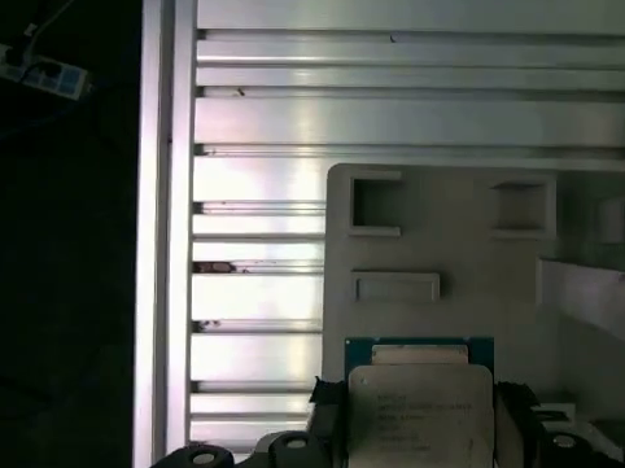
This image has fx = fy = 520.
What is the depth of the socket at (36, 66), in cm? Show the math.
Actual span ≈ 7.1 cm
Edges: (31, 87), (40, 56)
Apparent span = sqrt((40 - 31)^2 + (87 - 56)^2) = 32 px
Distance from the camera = focal length * actual span / apparent span = 520 * 7.1 / 32 = 115.4 cm
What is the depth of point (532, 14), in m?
0.356
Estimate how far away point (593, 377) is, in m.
0.341
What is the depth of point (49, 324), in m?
1.117
